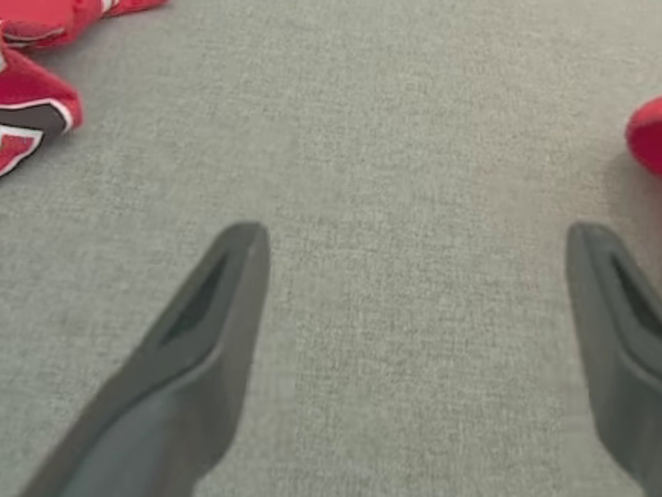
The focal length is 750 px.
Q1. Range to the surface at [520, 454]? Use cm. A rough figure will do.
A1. The camera is 21 cm from the surface at [520, 454].

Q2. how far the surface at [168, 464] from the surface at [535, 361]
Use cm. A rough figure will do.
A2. About 18 cm.

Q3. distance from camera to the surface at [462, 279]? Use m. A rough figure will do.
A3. Looks like 0.25 m.

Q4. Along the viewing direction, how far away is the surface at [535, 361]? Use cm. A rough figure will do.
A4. Close to 23 cm.

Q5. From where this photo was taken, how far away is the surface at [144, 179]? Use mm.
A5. Around 273 mm.

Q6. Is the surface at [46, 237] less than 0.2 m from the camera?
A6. no

